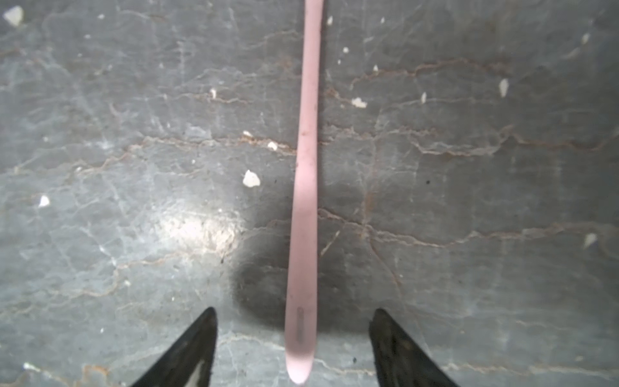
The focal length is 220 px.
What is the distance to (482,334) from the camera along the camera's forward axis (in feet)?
0.36

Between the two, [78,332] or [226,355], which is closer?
[226,355]

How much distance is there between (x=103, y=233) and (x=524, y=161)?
0.20m

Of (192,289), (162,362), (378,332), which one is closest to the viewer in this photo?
(162,362)

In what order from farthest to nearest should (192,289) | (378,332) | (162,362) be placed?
1. (192,289)
2. (378,332)
3. (162,362)

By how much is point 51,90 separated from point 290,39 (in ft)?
0.34

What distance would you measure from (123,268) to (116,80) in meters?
0.08

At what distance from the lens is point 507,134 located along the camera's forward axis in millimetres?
92

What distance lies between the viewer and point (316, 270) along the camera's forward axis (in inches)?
4.00

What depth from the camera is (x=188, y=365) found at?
63mm

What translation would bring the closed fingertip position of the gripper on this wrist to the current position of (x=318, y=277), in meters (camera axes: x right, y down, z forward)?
(0.009, -0.013, 0.010)

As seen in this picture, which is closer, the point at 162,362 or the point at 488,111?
the point at 162,362

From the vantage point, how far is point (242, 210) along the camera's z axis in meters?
0.10

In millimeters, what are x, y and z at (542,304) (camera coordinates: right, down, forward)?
(120, 51, 106)

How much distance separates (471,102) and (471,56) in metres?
0.02

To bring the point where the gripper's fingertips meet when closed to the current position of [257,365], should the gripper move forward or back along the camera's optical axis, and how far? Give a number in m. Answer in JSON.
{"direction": "forward", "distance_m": 0.020}

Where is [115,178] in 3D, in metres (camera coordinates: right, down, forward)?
(-0.083, -0.007, 0.099)

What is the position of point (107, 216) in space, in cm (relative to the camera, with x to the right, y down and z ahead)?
(-8.9, 1.0, 10.2)

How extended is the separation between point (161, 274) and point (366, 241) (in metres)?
0.10

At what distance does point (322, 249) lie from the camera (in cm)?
10.3

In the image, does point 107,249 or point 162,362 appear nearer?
point 162,362

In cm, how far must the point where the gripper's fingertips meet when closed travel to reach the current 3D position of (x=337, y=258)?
2.9

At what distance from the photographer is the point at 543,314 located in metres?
0.11

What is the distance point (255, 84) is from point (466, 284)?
131mm

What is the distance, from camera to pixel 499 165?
3.73 inches

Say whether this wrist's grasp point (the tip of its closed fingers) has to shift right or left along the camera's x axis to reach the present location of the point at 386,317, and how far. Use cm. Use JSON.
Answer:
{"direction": "right", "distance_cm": 3.4}

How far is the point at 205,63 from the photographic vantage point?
0.09 meters
